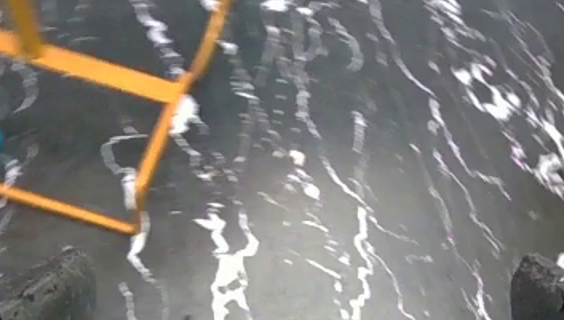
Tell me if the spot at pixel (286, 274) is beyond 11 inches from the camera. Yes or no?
yes
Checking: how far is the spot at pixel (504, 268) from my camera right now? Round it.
14 inches
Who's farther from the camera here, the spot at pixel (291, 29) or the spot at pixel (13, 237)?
the spot at pixel (291, 29)
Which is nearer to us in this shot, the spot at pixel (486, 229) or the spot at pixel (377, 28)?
the spot at pixel (486, 229)
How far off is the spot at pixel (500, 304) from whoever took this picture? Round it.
14 inches
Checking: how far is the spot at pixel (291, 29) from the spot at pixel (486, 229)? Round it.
7 inches
